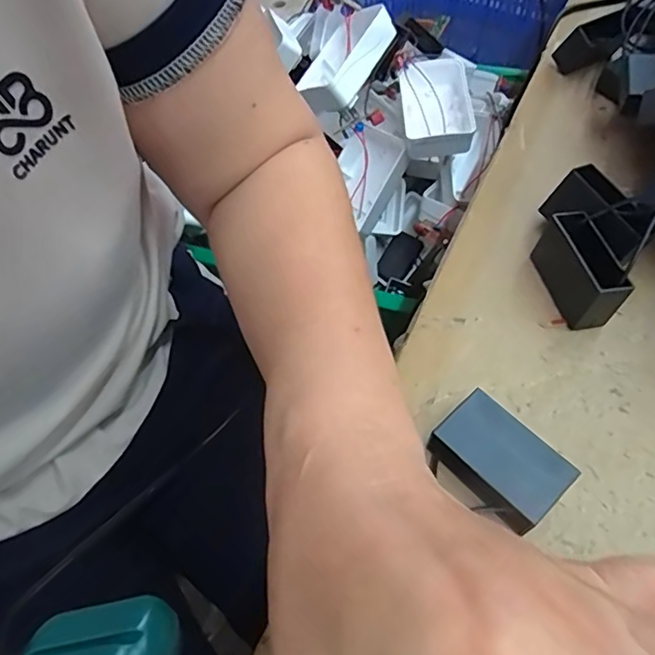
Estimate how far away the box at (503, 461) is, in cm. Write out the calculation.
Edges: (444, 418), (551, 508)
Actual span ≈ 5.4 cm
Span in pixels = √((551 − 444)² + (508 − 418)²) = 140 px
Focal length ≈ 540 px
Distance = focal length × actual span ÷ span in pixels = 540 × 5.4 ÷ 140 = 20.8 cm
